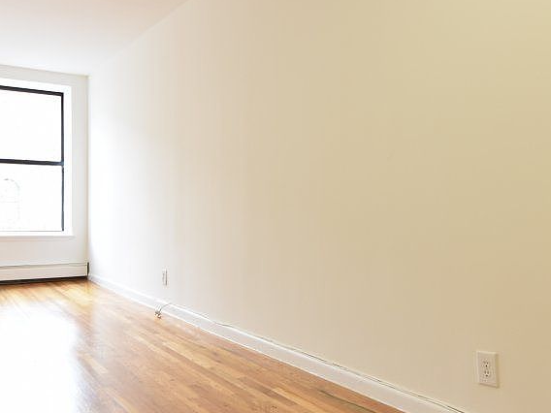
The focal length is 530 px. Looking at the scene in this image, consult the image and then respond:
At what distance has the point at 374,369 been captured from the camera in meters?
2.57

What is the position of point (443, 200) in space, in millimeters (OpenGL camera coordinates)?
(705, 22, -2288)

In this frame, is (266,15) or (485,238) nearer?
(485,238)

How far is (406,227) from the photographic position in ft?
7.99

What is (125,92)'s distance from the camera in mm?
5510

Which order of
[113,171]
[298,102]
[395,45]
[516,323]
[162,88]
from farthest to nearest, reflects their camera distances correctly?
[113,171] → [162,88] → [298,102] → [395,45] → [516,323]

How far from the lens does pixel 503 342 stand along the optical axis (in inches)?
80.8

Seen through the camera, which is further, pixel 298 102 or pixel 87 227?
pixel 87 227

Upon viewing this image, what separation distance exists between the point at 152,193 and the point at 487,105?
3.38 meters

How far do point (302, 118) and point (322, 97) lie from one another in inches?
7.7

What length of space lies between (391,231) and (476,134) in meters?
0.58

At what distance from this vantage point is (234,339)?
360 cm

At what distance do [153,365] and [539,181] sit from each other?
2219 millimetres

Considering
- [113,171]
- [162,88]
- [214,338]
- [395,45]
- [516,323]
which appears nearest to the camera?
[516,323]

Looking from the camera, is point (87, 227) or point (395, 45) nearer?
point (395, 45)

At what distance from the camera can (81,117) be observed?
6753 mm

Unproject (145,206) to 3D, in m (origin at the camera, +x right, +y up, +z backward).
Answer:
(-1.27, 0.00, -5.02)

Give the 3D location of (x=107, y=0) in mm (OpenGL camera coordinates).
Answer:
(-1394, 1686, -4294)

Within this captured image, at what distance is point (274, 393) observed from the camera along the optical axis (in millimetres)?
2603

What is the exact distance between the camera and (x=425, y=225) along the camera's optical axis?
2356 millimetres

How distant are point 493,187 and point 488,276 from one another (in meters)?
0.35

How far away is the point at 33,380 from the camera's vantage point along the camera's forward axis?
2.68 m

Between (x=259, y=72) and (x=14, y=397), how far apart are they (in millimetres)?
2342
